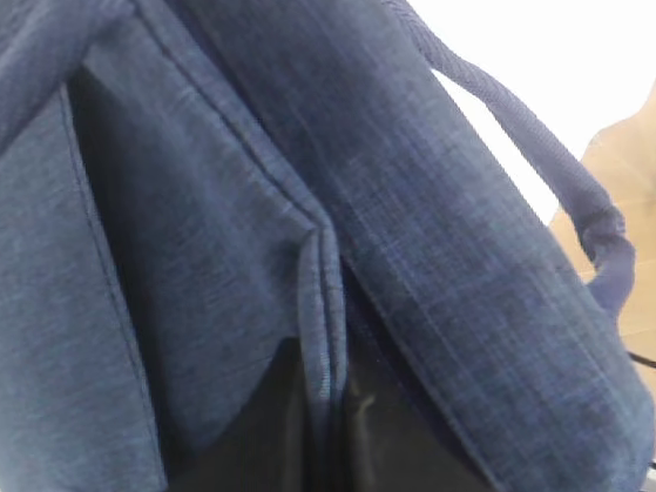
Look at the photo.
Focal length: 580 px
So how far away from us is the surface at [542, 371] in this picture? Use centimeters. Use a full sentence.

The surface at [542, 371] lies at roughly 10.8 cm from the camera.

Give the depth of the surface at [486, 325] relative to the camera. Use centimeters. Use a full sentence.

In camera coordinates, the surface at [486, 325] has a depth of 10.8 cm.

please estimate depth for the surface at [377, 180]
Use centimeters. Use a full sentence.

Looking through the camera, the surface at [377, 180] is about 10.8 cm away.

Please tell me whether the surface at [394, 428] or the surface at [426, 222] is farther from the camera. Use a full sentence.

Of the pair the surface at [394, 428] and the surface at [426, 222], the one farther out is the surface at [426, 222].

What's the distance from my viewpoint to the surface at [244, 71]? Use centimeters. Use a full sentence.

The camera sees the surface at [244, 71] at a depth of 10.8 cm.

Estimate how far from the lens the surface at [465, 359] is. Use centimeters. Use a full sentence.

From the look of it, the surface at [465, 359] is 10.8 cm from the camera.

